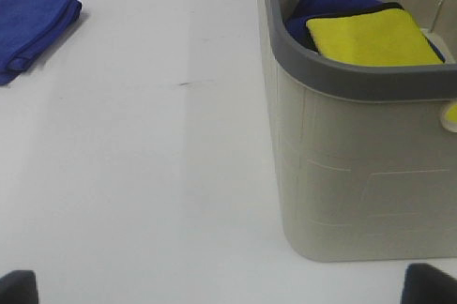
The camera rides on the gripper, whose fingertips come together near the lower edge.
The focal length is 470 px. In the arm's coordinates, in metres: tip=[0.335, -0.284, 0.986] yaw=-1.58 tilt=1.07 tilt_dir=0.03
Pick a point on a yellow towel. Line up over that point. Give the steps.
Yellow towel: at (377, 37)
Spot straight below the gripper: below the image
Offset right in the image ≈ 0.155 m
Offset up in the image ≈ 0.350 m
Image right, in the arm's axes = (cos(yaw), sin(yaw)) = (cos(-1.58), sin(-1.58)) = (-0.009, -1.000)
Image up, in the arm's axes = (-sin(yaw), cos(yaw)) = (1.000, -0.009)
Move = offset right × image right + offset up × image up = 0.155 × (-0.009, -1.000) + 0.350 × (1.000, -0.009) = (0.349, -0.158) m
Target = tip + move = (0.335, -0.284) + (0.349, -0.158) = (0.684, -0.442) m
Length of the move = √(0.349² + (-0.158)²) = 0.383 m
Already lined up (within 0.02 m)? 0.383 ≥ 0.02, so no
